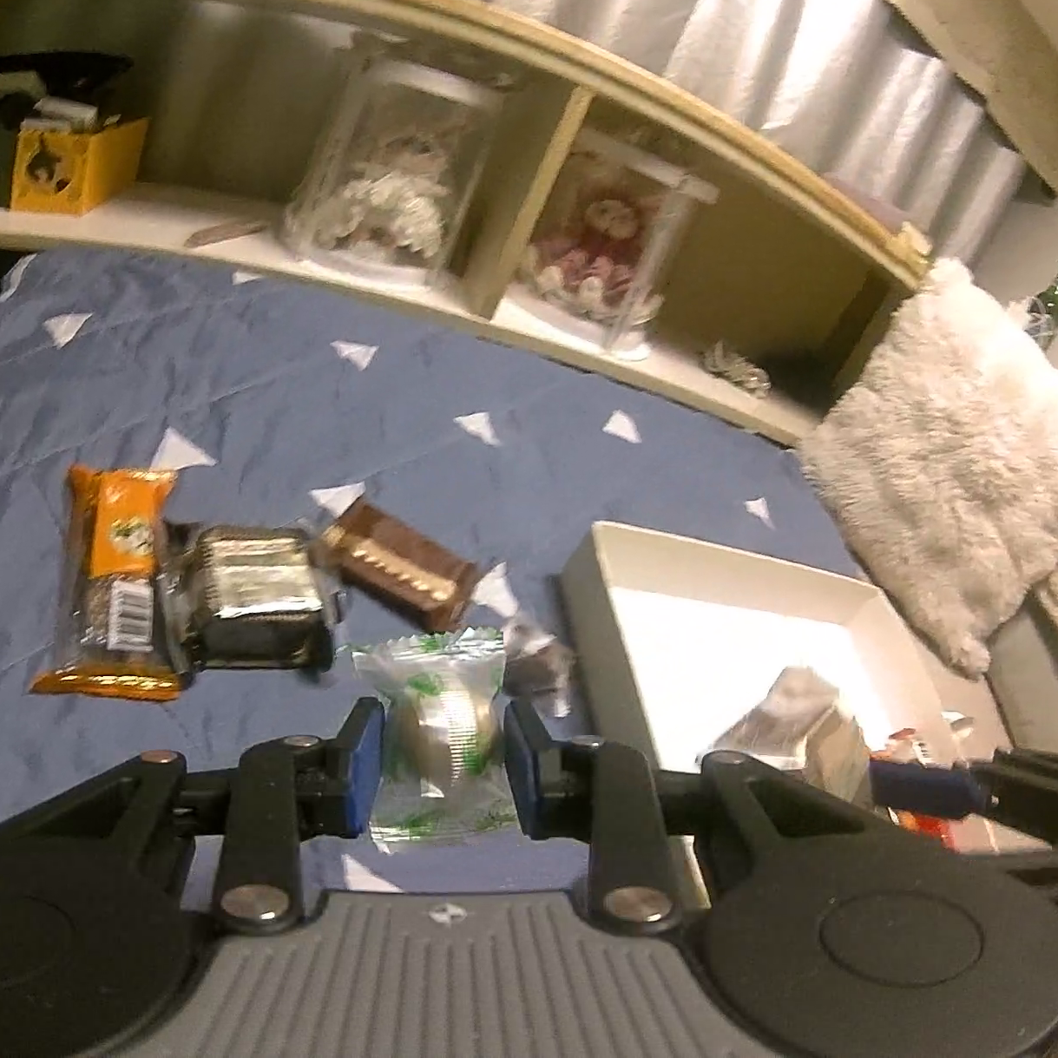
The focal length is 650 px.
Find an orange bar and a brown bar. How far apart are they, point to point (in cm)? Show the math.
Orange bar: at (114, 579), depth ≈ 25.0 cm
Brown bar: at (405, 576), depth ≈ 34.3 cm
Gap across the image ≈ 11.9 cm
Depth gap = 34.3 − 25.0 = 9.3 cm
Distance = √(gap across the image² + depth gap²) = √(11.9² + 9.3²) = 15.1 cm
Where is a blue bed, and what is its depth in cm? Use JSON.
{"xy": [39, 380], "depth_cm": 33.4}
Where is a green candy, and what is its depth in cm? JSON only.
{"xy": [437, 729], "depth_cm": 13.5}
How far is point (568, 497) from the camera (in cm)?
46.5
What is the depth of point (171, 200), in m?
0.601
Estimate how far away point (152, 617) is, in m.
0.251
